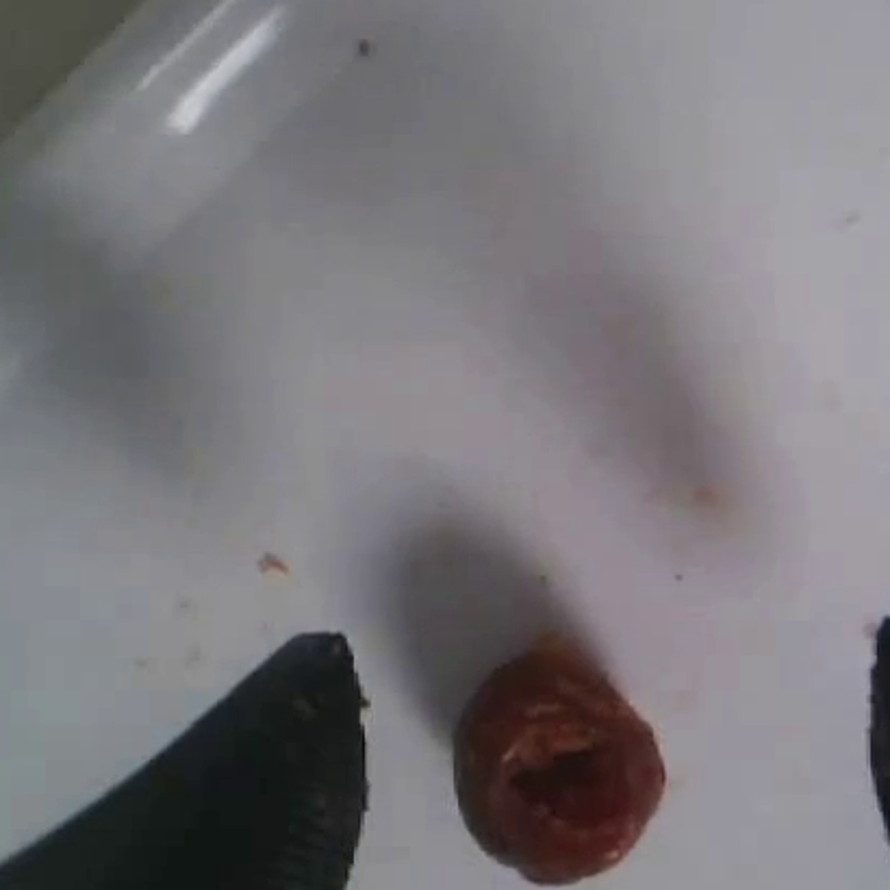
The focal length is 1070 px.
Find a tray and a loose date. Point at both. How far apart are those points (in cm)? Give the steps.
Tray: pixel (819, 229), depth: about 14.0 cm
Loose date: pixel (558, 771), depth: about 13.0 cm
Difference across the image: about 7.5 cm
Depth difference = 14.0 - 13.0 = 1.0 cm
Straight-line distance = sqrt(difference across the image^2 + depth difference^2) = sqrt(7.5^2 + 1.0^2) = 7.6 cm
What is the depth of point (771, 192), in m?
0.140
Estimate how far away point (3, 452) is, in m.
0.149
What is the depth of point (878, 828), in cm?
14.8
